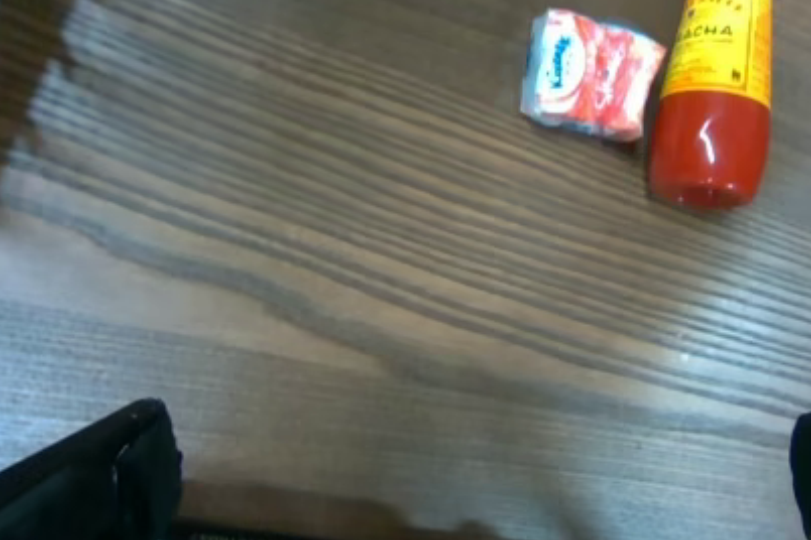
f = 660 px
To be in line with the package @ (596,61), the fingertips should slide 5 centimeters right.
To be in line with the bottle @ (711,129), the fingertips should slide 11 centimeters right.
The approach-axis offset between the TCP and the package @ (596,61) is 26 centimeters.
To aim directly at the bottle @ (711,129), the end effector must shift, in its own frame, down.
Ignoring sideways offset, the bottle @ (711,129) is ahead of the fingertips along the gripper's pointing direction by 25 centimeters.
